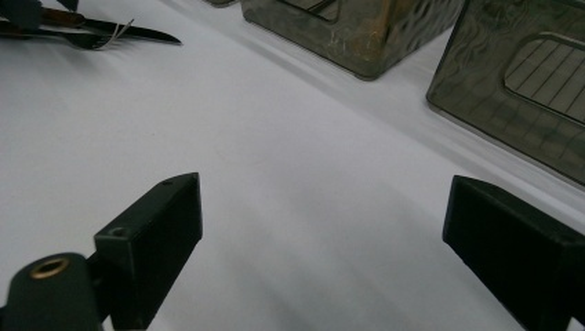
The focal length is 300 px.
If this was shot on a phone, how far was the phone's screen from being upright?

51°

